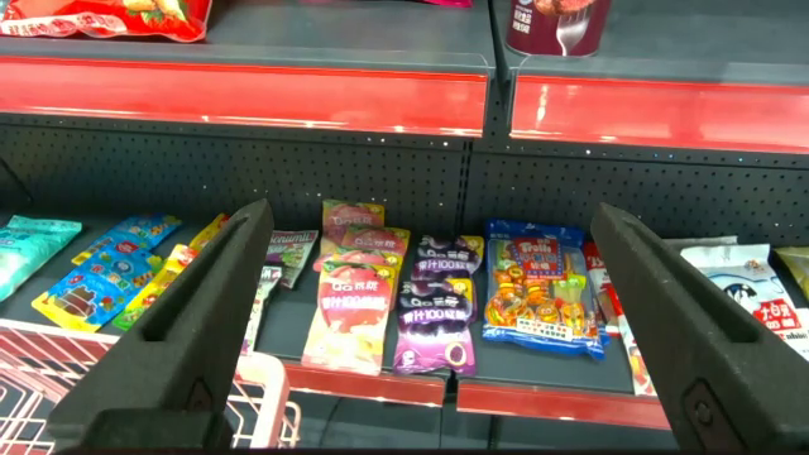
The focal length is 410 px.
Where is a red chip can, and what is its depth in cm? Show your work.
Location: (554, 25)
Endpoints: (508, 27), (603, 27)
Span in the image = 603 - 508 = 95 px
Actual span ≈ 6.2 cm
Distance = focal length * actual span / span in the image = 410 * 6.2 / 95 = 26.8 cm
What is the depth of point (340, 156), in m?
0.679
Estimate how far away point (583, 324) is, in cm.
57.1
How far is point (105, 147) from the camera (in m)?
0.720
